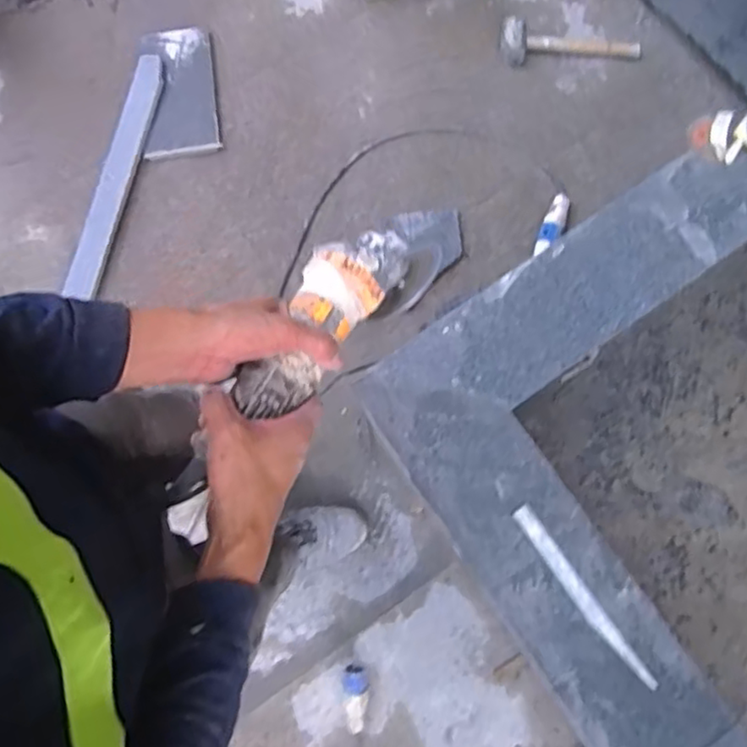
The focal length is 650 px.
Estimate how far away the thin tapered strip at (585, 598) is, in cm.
93.0
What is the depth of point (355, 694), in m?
1.262
